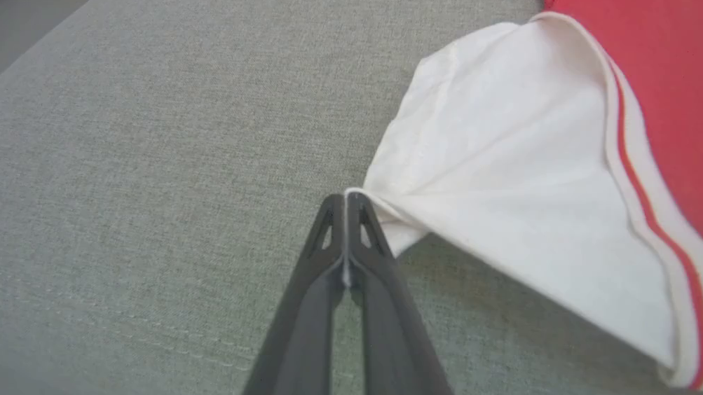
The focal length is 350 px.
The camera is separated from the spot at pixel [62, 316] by 13.2 centimetres.
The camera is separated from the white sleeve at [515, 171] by 14.0 centimetres.
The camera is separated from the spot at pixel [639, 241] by 12.2 centimetres.
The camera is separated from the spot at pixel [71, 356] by 13.3 centimetres.
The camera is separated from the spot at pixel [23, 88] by 20.2 centimetres.
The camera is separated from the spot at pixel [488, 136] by 15.0 centimetres.
